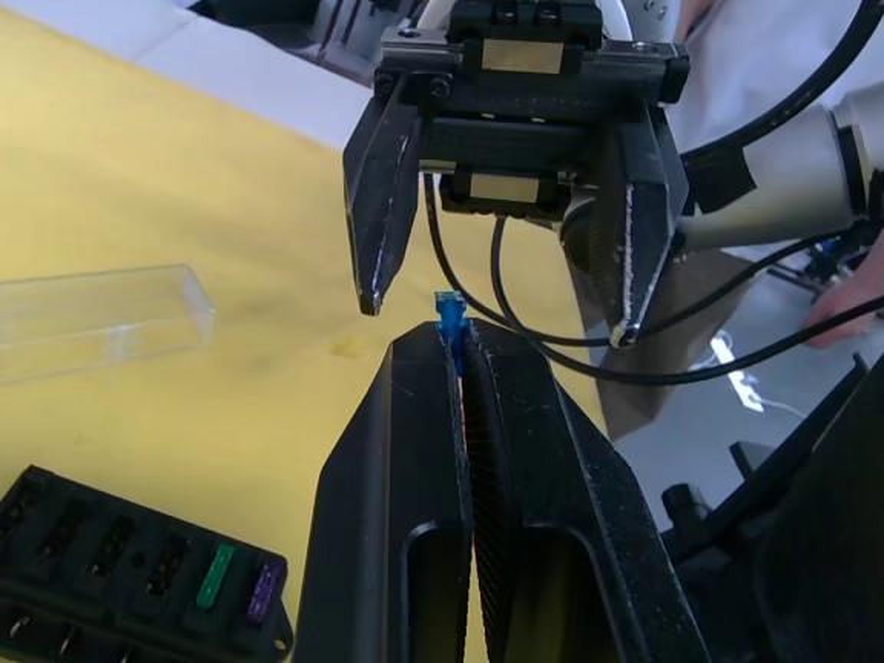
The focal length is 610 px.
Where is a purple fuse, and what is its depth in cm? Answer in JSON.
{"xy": [267, 577], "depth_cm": 19.2}
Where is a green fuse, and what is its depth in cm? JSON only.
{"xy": [224, 554], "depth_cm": 19.2}
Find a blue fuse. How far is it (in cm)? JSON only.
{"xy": [448, 303], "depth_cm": 9.7}
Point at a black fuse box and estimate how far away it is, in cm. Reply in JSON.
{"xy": [74, 571], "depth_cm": 17.3}
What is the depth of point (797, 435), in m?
0.467
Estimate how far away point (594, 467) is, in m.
0.064
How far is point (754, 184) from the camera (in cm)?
27.8
